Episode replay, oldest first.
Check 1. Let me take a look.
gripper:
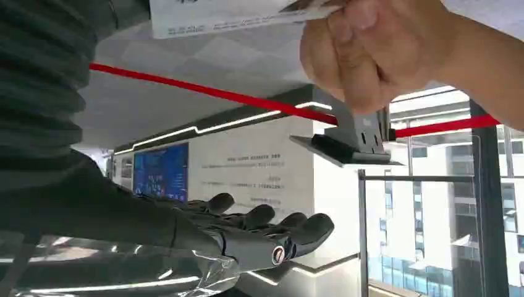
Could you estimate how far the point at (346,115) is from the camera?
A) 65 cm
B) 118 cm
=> B) 118 cm
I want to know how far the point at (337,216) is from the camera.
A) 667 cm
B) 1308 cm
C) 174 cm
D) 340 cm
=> D) 340 cm
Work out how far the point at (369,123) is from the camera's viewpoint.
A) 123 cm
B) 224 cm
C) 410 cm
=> A) 123 cm
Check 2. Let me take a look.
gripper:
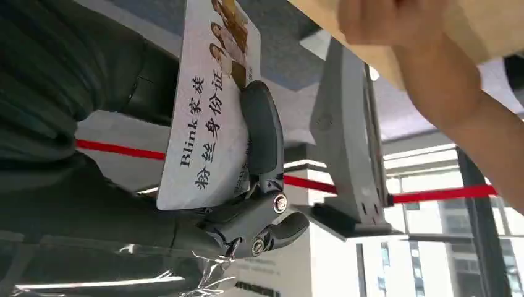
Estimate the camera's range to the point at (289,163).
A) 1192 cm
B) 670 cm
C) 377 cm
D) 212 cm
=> C) 377 cm
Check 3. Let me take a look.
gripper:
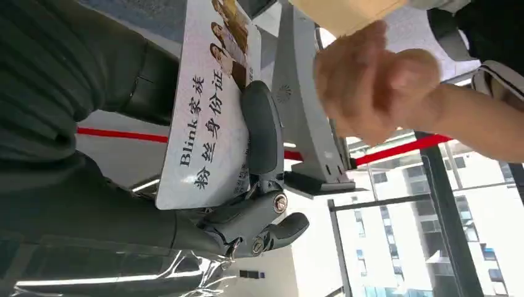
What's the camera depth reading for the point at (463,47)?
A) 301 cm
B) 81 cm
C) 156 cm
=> B) 81 cm
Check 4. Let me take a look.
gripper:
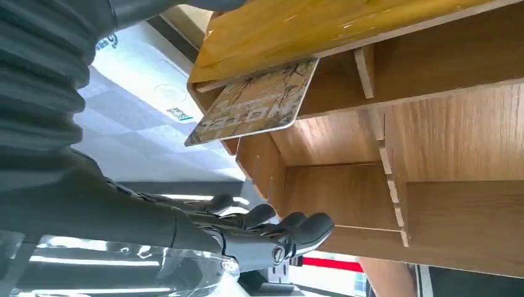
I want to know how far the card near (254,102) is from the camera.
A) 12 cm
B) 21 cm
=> A) 12 cm
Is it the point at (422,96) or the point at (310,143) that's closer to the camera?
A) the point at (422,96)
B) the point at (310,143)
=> A) the point at (422,96)
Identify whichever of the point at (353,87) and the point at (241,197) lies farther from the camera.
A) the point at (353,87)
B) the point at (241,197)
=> B) the point at (241,197)
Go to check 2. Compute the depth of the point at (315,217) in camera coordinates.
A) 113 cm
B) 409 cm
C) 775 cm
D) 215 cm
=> A) 113 cm
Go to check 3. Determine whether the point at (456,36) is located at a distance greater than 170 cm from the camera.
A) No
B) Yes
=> A) No
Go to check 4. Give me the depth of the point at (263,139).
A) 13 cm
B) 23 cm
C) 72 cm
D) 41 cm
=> B) 23 cm
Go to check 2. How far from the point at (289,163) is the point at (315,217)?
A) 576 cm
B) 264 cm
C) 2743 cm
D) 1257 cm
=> B) 264 cm
